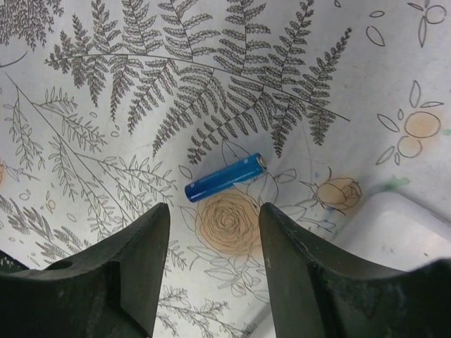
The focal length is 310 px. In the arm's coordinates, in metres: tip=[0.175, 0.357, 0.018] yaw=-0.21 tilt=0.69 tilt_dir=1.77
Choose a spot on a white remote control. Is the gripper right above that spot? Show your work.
White remote control: pixel (407, 236)
Spot straight below the gripper: (222, 201)
Offset right in the image ≈ 0.083 m
Offset up in the image ≈ -0.001 m
Image right, in the arm's axes = (cos(yaw), sin(yaw)) = (cos(-0.21), sin(-0.21)) = (0.978, -0.208)
Image up, in the arm's axes = (-sin(yaw), cos(yaw)) = (0.208, 0.978)
Move = offset right × image right + offset up × image up = 0.083 × (0.978, -0.208) + (-0.001) × (0.208, 0.978) = (0.081, -0.018) m
Goal = tip + move = (0.175, 0.357) + (0.081, -0.018) = (0.256, 0.339) m
Distance to move = √(0.081² + (-0.018)²) = 0.083 m
Lined up (within 0.02 m)? 0.083 ≥ 0.02, so no
